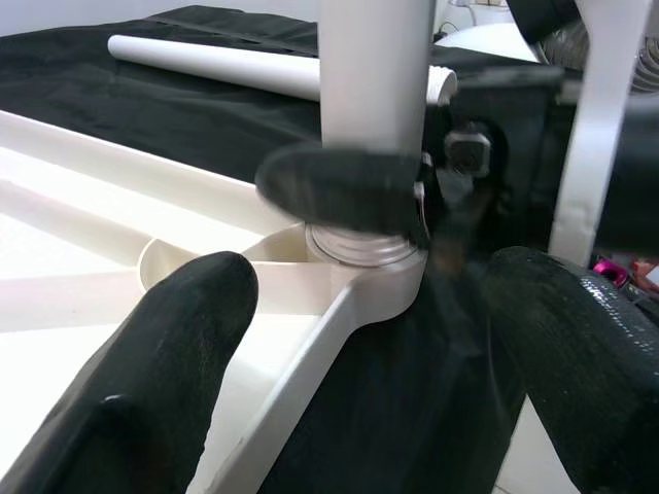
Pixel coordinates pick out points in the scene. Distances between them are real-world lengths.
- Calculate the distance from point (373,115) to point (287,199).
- 4.0 cm
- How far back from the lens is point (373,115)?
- 13.2 cm
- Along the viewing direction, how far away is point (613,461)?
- 6.1 cm
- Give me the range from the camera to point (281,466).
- 14.6 cm
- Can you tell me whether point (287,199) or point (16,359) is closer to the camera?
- Point (287,199)
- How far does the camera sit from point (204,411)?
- 7.1 cm
